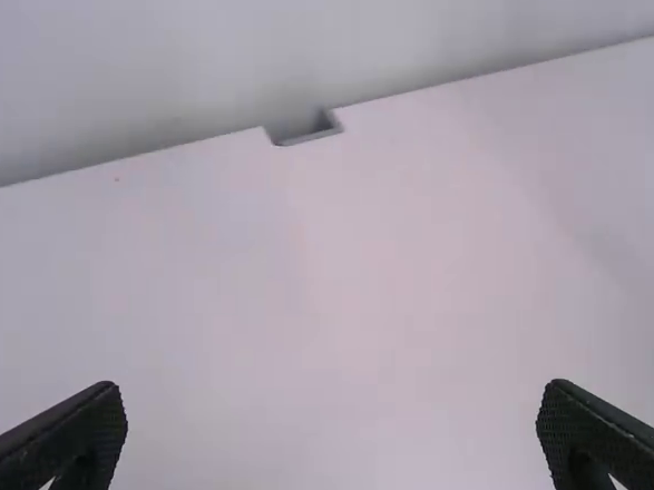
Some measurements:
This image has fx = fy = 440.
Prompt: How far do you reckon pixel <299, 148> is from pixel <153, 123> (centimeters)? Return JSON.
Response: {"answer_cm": 12.1}

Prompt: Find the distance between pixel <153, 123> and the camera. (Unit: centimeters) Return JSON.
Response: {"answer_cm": 35.7}

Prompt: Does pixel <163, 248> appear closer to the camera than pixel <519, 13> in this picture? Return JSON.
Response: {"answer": true}

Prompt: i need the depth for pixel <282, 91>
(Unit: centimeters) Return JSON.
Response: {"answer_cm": 38.8}

